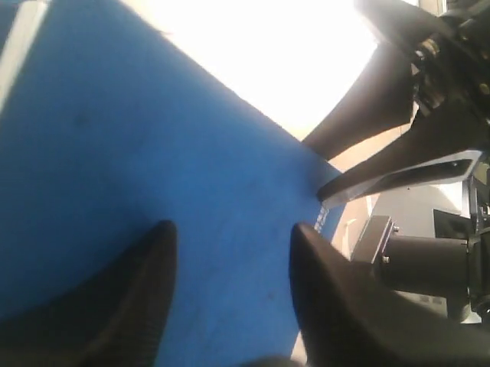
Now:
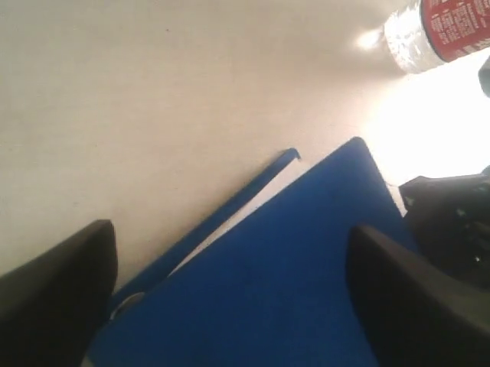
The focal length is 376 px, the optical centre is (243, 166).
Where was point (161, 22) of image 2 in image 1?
out of view
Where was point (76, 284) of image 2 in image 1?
on the gripper
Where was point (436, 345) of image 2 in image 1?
on the gripper
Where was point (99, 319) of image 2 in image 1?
on the gripper
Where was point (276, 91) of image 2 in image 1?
out of view
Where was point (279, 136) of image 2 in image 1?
out of view
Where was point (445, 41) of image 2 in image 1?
out of view
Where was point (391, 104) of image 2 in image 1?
out of view
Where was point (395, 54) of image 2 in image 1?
out of view
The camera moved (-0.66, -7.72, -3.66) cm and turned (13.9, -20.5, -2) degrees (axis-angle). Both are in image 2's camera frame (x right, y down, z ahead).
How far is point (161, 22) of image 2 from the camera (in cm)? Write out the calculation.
Same point in image 1: out of view, so can't triangulate
Depth by eye ≈ 20.2 cm
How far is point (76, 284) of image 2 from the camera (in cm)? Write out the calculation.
Same point in image 1: it moves with the camera, so can't triangulate
Depth by eye ≈ 9.3 cm
